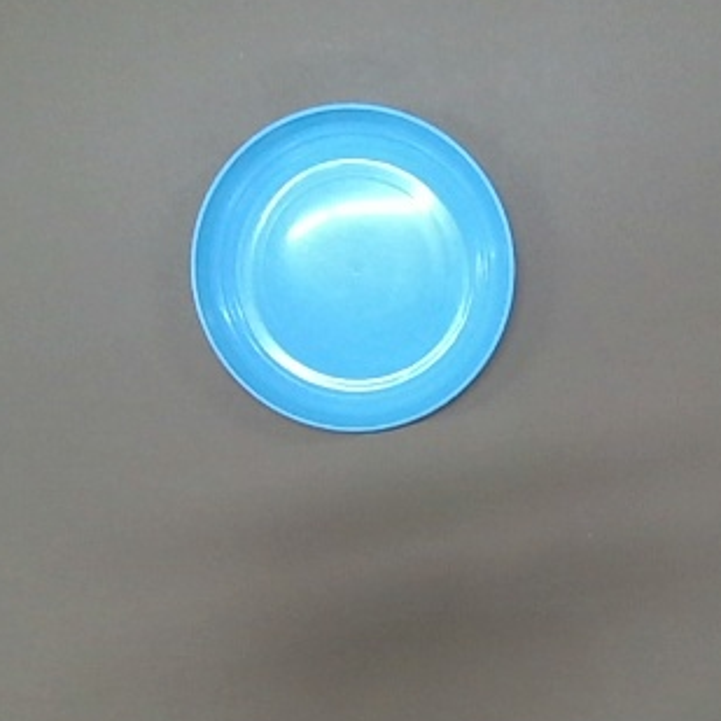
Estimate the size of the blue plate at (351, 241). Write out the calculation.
Physical size ≈ 19.6 cm
Edge pixels: (353, 106), (353, 430)
Size in the image = 430 − 106 = 324 px
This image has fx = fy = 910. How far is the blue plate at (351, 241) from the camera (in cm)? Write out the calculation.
Distance from the camera = focal length × physical size / size in the image = 910 × 19.6 / 324 = 55.0 cm
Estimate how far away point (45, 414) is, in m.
0.59
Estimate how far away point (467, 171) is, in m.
0.54
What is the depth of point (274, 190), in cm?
55.7
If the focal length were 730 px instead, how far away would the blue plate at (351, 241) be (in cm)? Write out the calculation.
Distance from the camera = focal length × physical size / size in the image = 730 × 19.6 / 324 = 44.2 cm
